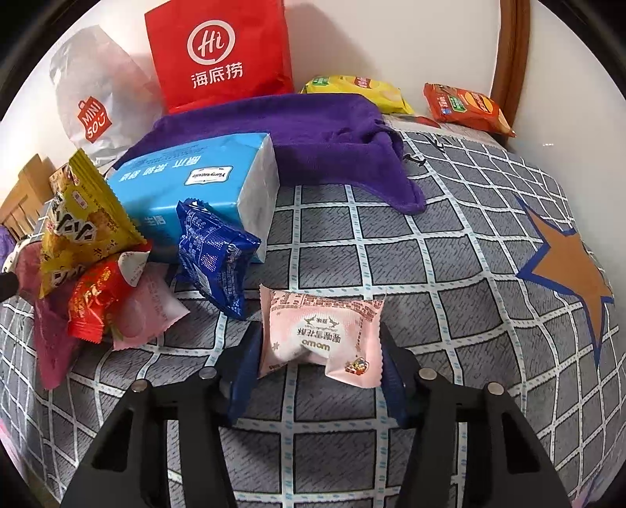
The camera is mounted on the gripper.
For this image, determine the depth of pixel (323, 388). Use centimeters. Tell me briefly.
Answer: Pixel (323, 388) sits 10.3 cm from the camera.
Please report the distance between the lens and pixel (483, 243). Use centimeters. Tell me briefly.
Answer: Measured from the camera, pixel (483, 243) is 15.2 cm away.
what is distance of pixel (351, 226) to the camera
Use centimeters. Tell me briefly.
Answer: The distance from the camera to pixel (351, 226) is 16.8 cm.
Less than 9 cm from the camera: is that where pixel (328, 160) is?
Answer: no
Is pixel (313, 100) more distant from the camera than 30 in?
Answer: no
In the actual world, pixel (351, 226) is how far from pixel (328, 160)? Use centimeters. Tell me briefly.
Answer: A string stretched from pixel (351, 226) to pixel (328, 160) would measure 6.0 cm.
